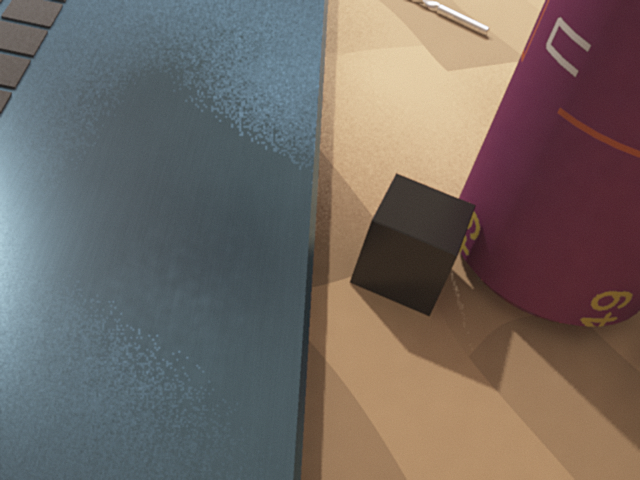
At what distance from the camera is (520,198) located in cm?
22.0

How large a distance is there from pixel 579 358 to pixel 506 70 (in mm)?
159

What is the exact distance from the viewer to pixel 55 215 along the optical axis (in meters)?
0.21

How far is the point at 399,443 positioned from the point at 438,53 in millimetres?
200

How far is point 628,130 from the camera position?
0.19 m

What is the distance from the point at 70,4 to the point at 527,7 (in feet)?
0.74

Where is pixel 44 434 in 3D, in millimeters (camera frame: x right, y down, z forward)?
(-55, 39, 166)

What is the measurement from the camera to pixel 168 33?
29.0 centimetres

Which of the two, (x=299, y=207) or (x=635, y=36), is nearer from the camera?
(x=635, y=36)

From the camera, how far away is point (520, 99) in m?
0.22

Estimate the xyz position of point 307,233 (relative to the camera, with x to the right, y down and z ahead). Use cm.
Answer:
(-0.3, -0.2, 22.9)

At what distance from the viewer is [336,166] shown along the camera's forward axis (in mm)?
275

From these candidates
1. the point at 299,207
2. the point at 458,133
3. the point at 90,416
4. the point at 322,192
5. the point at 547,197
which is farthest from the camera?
the point at 458,133

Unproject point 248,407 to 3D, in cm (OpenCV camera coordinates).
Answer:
(-1.6, 3.7, 18.2)

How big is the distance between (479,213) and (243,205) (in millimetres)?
67

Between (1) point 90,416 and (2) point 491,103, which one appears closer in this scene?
(1) point 90,416

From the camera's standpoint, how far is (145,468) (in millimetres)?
166

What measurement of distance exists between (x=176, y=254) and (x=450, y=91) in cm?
16.0

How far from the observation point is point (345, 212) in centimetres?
25.8

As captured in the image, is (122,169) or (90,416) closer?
(90,416)

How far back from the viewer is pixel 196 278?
207 mm

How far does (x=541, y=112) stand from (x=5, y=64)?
160 millimetres

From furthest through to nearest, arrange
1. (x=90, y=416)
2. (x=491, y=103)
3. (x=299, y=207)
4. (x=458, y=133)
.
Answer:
(x=491, y=103) → (x=458, y=133) → (x=299, y=207) → (x=90, y=416)
